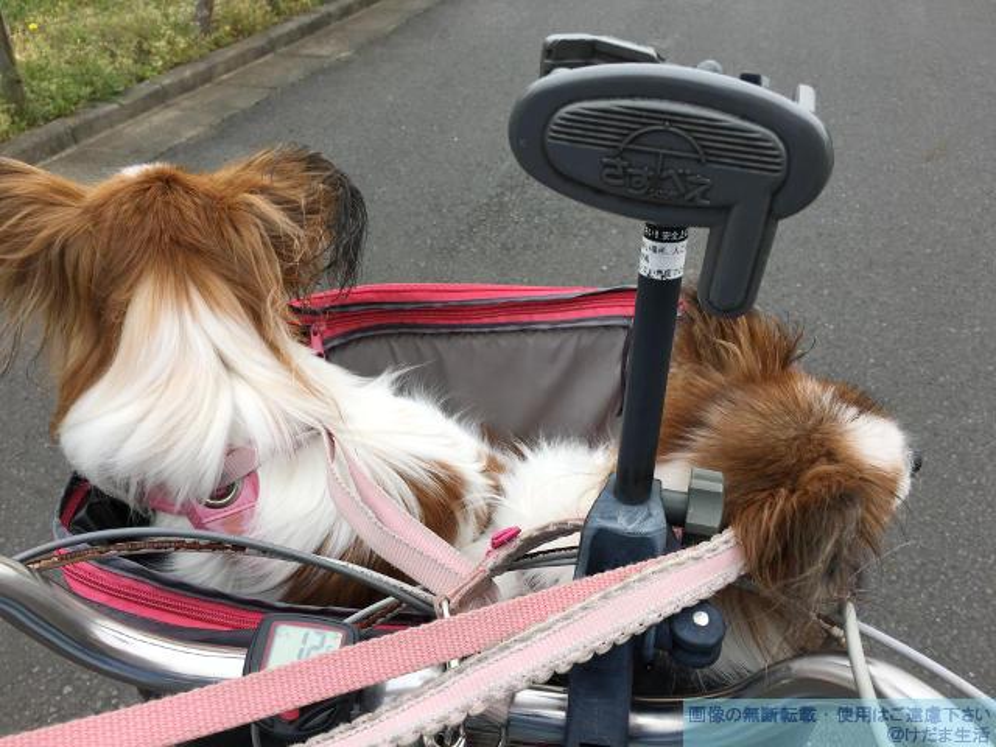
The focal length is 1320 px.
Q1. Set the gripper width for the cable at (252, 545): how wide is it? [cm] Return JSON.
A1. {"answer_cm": 0.5}

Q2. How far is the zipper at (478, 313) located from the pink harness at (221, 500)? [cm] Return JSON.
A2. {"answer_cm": 29.8}

